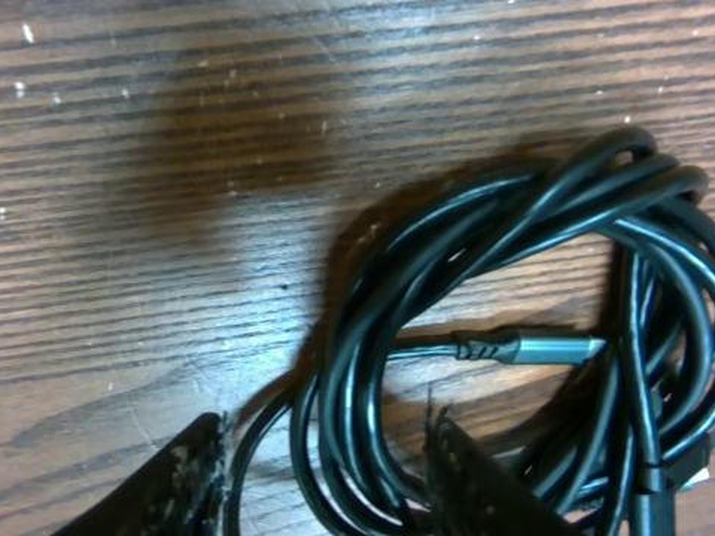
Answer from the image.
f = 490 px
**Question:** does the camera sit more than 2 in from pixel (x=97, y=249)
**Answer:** yes

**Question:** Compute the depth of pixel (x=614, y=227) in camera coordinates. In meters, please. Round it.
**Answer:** Somewhere near 0.11 m.

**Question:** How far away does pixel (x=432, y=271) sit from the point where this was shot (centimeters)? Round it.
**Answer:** I'd estimate 11 cm.

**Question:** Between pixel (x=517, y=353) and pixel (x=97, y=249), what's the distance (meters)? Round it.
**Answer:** My estimate is 0.11 m.

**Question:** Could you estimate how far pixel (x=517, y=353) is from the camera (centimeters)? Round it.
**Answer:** 13 cm.

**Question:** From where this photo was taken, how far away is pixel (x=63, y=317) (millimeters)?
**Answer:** 115 mm, roughly.

